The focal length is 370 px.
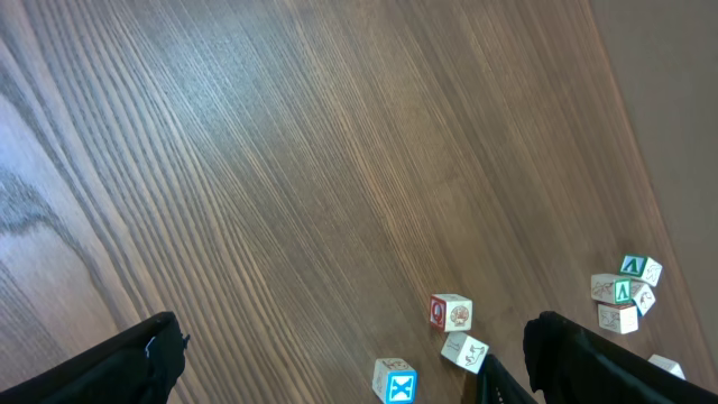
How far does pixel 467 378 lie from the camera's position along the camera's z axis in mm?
392

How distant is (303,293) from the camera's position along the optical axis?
33.1 centimetres

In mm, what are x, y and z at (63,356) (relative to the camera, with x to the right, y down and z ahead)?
(-222, 115, 270)

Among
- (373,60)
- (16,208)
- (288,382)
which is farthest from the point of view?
(373,60)

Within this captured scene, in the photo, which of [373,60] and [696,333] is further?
[696,333]

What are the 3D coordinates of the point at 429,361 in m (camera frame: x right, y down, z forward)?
(0.072, 0.165, 0.375)

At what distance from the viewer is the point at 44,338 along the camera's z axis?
0.27 metres

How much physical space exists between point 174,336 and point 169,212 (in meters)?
0.23

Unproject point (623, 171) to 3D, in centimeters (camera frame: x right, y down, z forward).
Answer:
(35.3, -4.2, 48.2)

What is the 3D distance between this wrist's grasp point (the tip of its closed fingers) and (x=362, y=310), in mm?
265

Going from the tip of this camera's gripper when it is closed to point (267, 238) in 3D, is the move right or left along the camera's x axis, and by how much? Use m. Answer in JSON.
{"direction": "left", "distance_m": 0.080}

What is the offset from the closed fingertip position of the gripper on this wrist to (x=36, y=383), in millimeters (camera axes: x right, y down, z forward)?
(-52, -4, -36)

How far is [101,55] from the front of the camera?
279 millimetres

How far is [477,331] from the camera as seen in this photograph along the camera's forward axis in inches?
15.64

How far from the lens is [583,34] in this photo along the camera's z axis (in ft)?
1.51

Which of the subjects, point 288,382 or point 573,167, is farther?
point 573,167

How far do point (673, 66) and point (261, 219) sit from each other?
0.61 metres

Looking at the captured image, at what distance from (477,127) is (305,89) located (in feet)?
0.63

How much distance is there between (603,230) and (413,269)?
0.28 meters

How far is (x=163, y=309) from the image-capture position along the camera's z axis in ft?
0.96

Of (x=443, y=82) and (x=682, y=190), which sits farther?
(x=682, y=190)

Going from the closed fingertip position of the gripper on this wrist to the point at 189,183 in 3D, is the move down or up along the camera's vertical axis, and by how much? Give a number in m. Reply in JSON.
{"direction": "up", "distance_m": 0.050}

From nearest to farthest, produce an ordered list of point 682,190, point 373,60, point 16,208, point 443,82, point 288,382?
point 16,208, point 288,382, point 373,60, point 443,82, point 682,190

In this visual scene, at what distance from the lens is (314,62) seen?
1.104 ft

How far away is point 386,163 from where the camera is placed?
1.182ft

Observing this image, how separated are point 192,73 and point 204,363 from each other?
24.2cm

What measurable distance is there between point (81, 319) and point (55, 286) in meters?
0.03
